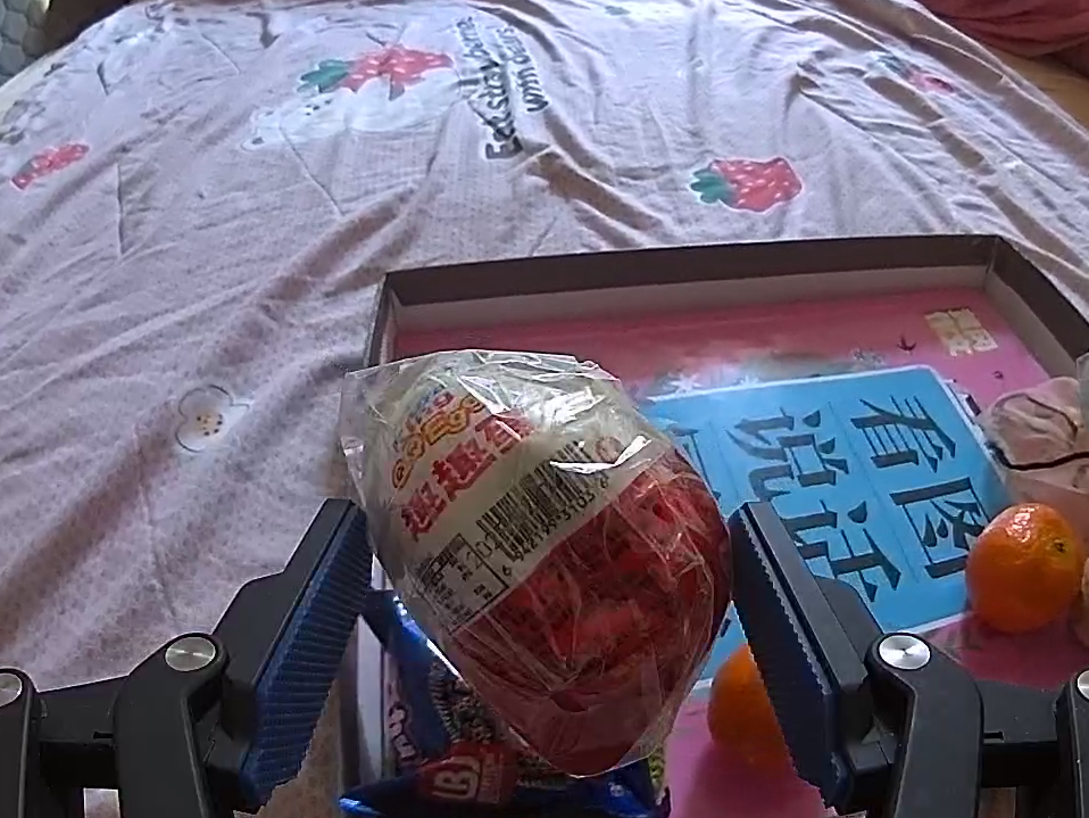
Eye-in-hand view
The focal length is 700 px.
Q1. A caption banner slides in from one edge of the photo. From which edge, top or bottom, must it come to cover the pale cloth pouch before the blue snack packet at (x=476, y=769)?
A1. top

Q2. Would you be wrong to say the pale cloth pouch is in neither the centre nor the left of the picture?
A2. no

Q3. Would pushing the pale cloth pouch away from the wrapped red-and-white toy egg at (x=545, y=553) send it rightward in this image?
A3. yes

